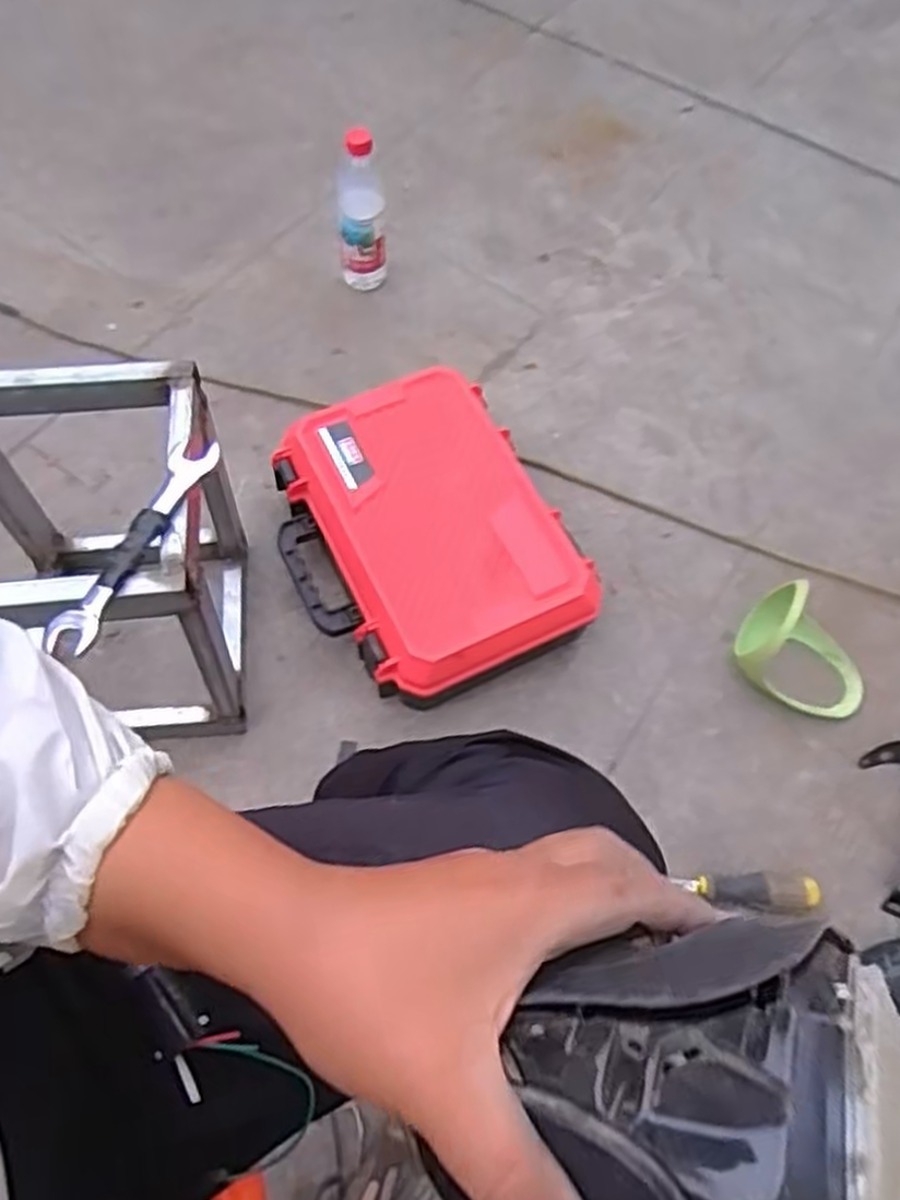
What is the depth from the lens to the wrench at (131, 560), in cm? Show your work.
Edge pixels: (220, 446), (53, 657)
True span parallel to the image plane ~ 21.0 cm
Apparent span = sqrt((220 - 53)**2 + (657 - 446)**2) = 269 px
Focal length ~ 870 px
Distance = focal length * true span / apparent span = 870 * 21.0 / 269 = 67.9 cm
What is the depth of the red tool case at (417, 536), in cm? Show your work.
Edge pixels: (354, 396), (493, 675)
True span parallel to the image plane ~ 35.4 cm
Apparent span = sqrt((493 - 354)**2 + (675 - 396)**2) = 312 px
Distance = focal length * true span / apparent span = 870 * 35.4 / 312 = 98.7 cm
